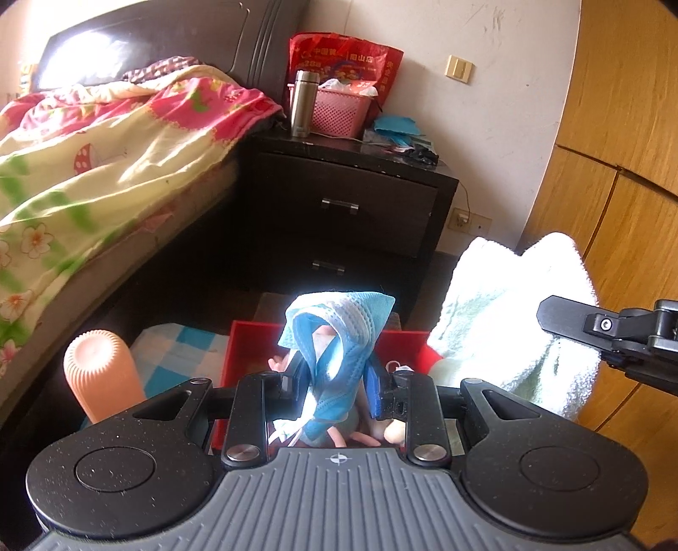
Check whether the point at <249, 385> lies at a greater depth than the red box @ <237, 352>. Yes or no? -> no
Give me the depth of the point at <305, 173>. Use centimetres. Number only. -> 71.9
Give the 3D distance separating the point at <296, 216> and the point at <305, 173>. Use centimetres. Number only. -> 11.6
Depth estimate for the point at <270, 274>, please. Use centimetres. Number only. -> 89.2
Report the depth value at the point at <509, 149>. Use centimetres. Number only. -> 94.7
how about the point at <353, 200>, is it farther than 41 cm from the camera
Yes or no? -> yes
